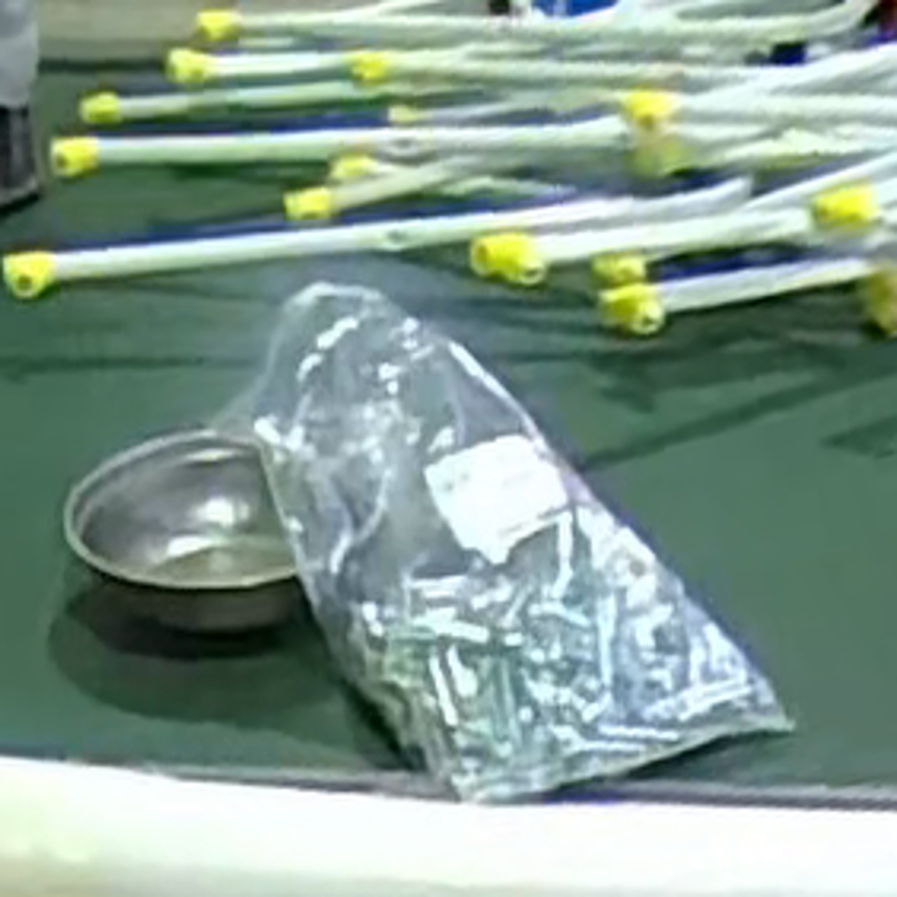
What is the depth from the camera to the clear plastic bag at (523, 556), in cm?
94.3
